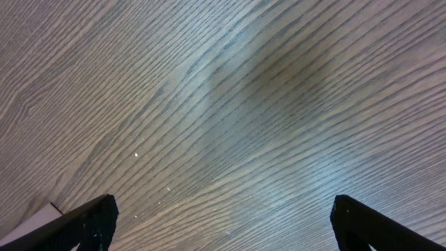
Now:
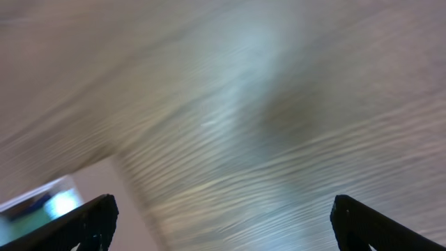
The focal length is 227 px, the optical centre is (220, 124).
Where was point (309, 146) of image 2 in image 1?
[253, 161]
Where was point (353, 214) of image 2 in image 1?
on the gripper
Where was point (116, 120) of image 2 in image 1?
[38, 167]
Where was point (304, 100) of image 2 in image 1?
[235, 111]
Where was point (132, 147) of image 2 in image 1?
[66, 192]
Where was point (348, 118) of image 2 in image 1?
[291, 124]
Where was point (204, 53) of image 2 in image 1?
[106, 77]
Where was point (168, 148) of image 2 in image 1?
[104, 188]
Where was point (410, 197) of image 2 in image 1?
[376, 197]
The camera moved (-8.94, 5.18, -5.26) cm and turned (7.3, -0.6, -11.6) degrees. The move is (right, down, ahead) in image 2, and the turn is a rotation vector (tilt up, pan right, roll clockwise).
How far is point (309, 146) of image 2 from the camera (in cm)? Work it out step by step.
Same point in image 1: (253, 161)
Lens distortion: small
With the camera's turn undone = (253, 161) rotated by (-7.3, 0.6, 11.6) degrees = (245, 198)
Disparity in x = 245 − 309 = -64 px
Pixels from centre = 245 − 220 = 25 px
Depth = (focal length × move right − pixels from centre × move ahead) ÷ disparity = (227 × (-8.94) − 25 × (-5.26)) ÷ (-64) = (-2029.38 − (-131.5)) ÷ (-64) = -1897.88 ÷ (-64) = 29.7 cm
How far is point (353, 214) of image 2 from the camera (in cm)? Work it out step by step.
Same point in image 1: it moves with the camera, so can't triangulate
Depth by eye ≈ 7.9 cm
